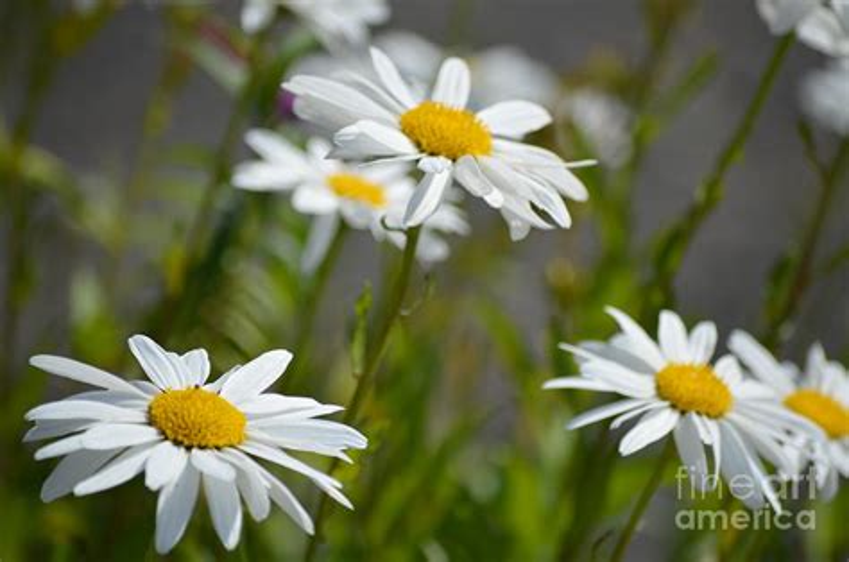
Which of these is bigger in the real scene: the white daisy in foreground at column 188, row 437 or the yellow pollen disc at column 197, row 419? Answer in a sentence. The white daisy in foreground comes out bigger.
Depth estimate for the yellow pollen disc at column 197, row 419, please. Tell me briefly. Around 39.4 centimeters.
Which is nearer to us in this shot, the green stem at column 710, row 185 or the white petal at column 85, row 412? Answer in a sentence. The white petal is closer to the camera.
